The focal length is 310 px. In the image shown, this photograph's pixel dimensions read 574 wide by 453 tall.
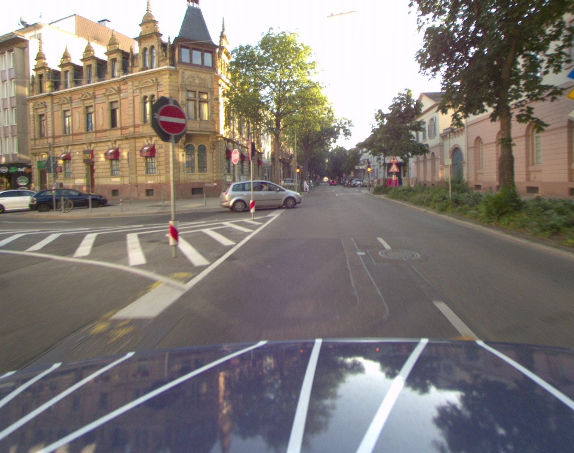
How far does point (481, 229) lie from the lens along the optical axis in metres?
9.28

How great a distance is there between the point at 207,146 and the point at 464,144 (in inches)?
837

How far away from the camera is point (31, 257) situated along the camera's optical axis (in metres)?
8.14

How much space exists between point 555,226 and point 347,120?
34.9 m

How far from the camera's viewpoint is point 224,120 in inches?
1047

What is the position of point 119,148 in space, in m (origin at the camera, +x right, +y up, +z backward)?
(-13.78, 6.60, -27.02)

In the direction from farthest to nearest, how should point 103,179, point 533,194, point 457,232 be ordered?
1. point 103,179
2. point 533,194
3. point 457,232

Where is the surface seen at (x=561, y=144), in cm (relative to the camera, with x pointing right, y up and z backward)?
(1320, 386, -1333)

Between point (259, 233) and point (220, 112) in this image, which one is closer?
point (259, 233)

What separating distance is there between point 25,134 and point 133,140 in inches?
565

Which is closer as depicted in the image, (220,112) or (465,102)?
(465,102)

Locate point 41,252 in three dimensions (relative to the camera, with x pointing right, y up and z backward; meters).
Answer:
(-6.09, -0.56, -8.73)

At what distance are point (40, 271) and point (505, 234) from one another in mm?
10952

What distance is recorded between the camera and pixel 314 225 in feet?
34.4

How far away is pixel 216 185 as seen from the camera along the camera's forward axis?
85.0ft

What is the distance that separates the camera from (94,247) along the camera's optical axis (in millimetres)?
8984

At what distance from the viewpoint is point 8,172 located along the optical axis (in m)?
32.0

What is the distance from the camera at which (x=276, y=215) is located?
48.3ft

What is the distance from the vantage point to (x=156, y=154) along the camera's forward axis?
2489 centimetres

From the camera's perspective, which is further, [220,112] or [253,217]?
[220,112]

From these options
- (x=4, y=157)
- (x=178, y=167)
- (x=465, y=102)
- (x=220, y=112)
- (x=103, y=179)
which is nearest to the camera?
(x=465, y=102)

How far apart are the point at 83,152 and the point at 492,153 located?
110 ft

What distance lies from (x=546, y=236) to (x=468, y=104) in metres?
5.09
